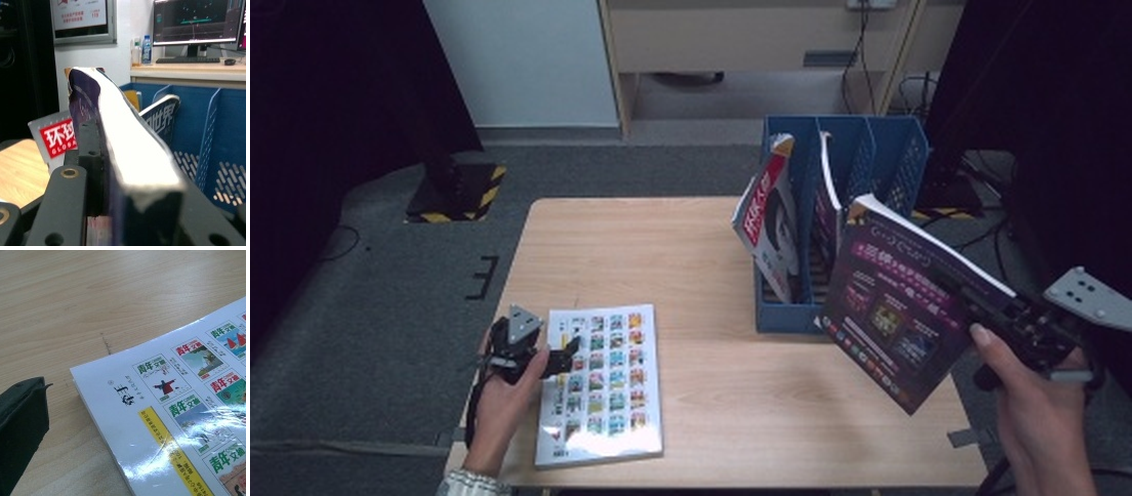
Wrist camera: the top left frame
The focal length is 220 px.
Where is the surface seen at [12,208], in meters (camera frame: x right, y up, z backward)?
(-0.030, -0.023, -0.056)

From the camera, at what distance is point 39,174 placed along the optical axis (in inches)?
24.52

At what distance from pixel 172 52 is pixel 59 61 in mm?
1041

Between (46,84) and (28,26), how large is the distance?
451 mm

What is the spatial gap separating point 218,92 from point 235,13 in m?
1.524

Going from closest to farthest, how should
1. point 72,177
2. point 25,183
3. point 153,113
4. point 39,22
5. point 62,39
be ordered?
point 72,177 → point 153,113 → point 25,183 → point 39,22 → point 62,39

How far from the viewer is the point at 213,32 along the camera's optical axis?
1712 mm

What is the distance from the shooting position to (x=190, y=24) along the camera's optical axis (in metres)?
1.761

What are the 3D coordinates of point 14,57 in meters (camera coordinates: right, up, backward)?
(-0.855, 0.527, -1.649)

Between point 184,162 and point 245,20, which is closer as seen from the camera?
point 184,162

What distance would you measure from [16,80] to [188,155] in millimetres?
1642

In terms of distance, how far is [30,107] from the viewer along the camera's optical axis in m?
1.793

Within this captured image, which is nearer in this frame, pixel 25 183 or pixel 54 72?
pixel 25 183

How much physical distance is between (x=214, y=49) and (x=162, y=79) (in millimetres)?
620

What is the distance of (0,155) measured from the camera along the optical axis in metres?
0.725

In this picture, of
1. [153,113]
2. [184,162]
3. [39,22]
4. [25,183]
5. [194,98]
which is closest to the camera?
[153,113]

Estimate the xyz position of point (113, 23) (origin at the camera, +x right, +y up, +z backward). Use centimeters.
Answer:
(-7.3, 70.7, -158.0)

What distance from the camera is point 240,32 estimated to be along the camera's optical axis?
5.364 ft

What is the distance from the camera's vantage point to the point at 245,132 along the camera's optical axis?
0.405 meters

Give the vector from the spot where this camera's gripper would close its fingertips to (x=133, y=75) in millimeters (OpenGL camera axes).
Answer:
(81, 352, -1538)

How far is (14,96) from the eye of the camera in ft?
5.633

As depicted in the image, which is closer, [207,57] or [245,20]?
[245,20]

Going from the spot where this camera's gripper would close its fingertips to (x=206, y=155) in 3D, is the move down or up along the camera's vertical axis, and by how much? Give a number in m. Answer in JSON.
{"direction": "down", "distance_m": 0.048}

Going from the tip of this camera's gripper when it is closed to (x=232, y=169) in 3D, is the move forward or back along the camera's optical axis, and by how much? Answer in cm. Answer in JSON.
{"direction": "forward", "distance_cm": 32.6}

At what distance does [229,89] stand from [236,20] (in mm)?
1503

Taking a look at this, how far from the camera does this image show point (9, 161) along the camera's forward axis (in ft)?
2.256

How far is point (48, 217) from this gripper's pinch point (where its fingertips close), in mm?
63
